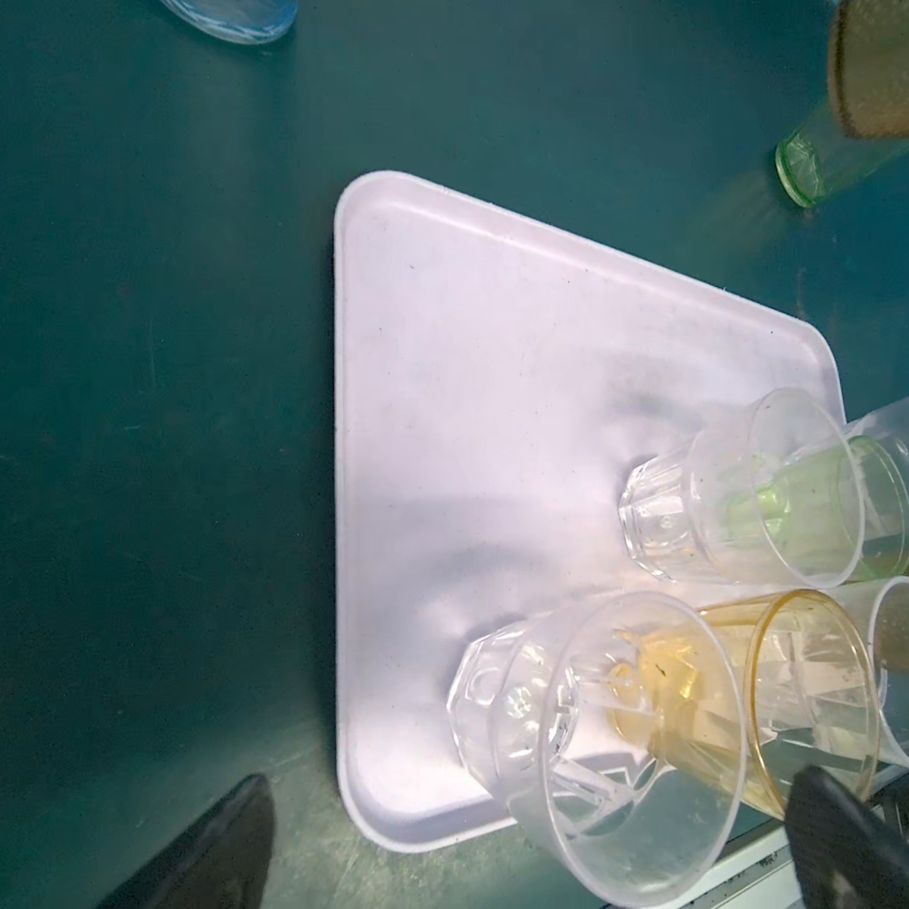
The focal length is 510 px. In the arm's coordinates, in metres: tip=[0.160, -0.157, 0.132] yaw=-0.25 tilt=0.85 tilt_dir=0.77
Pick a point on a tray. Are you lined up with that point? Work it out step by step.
Tray: pixel (533, 357)
Where the gripper would land if lowered straight down: (365, 706)
Offset right in the picture ≈ 0.073 m
Offset up in the picture ≈ 0.152 m
Picture right, in the arm's axes = (cos(yaw), sin(yaw)) = (cos(-0.25), sin(-0.25)) = (0.969, -0.247)
Picture up, in the arm's axes = (-sin(yaw), cos(yaw)) = (0.247, 0.969)
Move = offset right × picture right + offset up × picture up = 0.073 × (0.969, -0.247) + 0.152 × (0.247, 0.969) = (0.108, 0.129) m
New position = tip + move = (0.160, -0.157) + (0.108, 0.129) = (0.268, -0.028) m
Length of the move = √(0.108² + 0.129²) = 0.168 m
Lined up (within 0.02 m)? 0.168 ≥ 0.02, so no
